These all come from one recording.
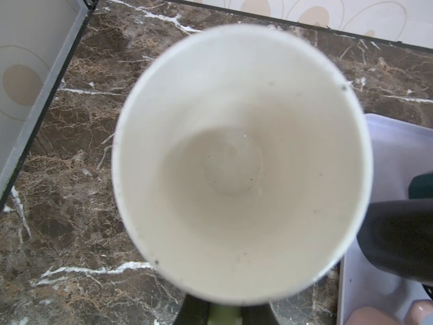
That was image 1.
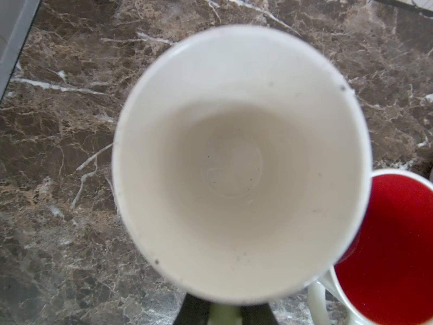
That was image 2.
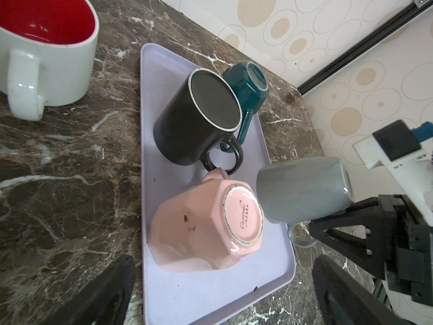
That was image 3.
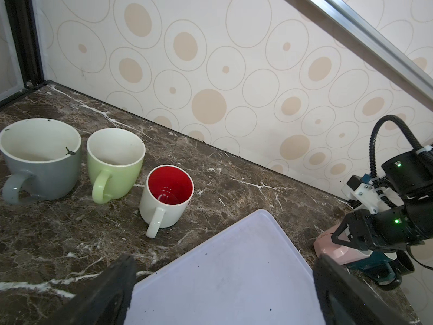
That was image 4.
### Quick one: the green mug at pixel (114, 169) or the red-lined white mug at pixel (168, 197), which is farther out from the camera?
The red-lined white mug

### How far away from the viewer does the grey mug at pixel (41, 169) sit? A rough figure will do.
About 9 in

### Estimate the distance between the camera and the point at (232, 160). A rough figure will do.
About 23 in

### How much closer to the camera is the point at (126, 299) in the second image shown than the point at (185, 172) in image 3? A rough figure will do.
4 in

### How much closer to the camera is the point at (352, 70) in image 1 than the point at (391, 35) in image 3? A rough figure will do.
11 in

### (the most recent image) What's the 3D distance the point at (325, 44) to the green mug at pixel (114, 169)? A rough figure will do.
About 21 in

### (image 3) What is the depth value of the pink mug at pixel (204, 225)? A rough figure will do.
About 6 in

